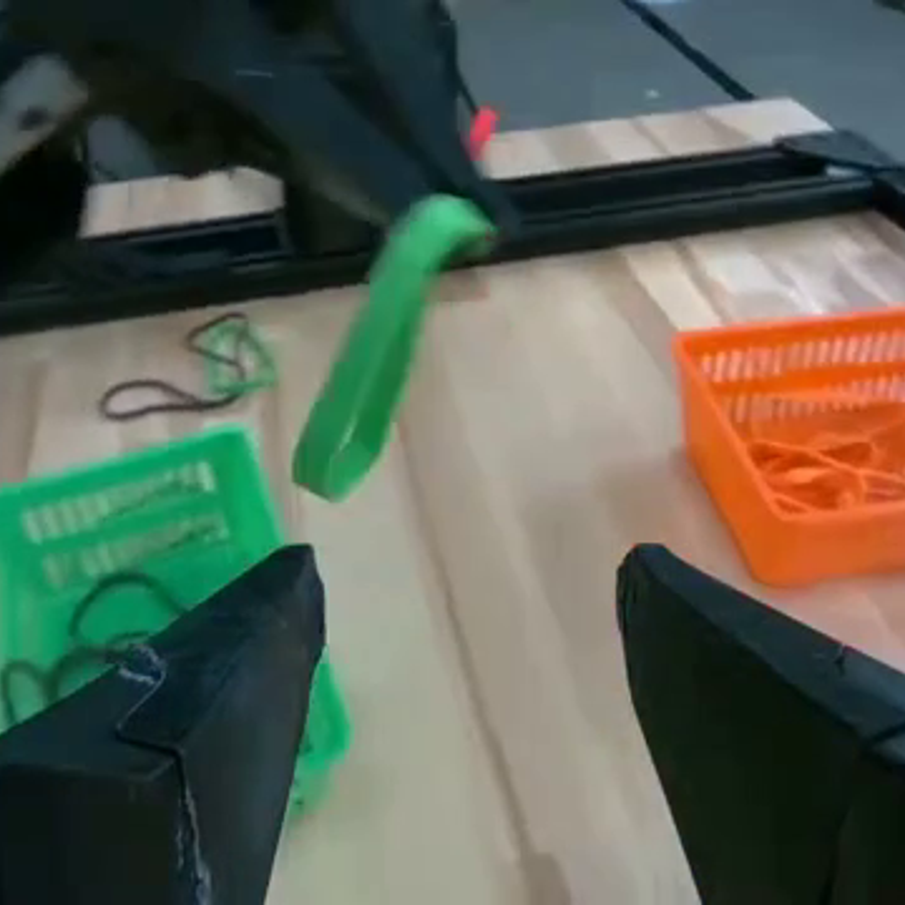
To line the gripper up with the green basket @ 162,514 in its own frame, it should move 4.5 in to the left and 3.6 in down.
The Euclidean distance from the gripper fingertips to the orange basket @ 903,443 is 14.0 in.
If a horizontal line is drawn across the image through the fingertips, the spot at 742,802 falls below it.
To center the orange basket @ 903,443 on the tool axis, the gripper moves 8.8 in to the right and 3.1 in down.
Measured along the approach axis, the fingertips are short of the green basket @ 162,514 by 8.5 in.
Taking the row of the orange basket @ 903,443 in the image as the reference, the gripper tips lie below it.
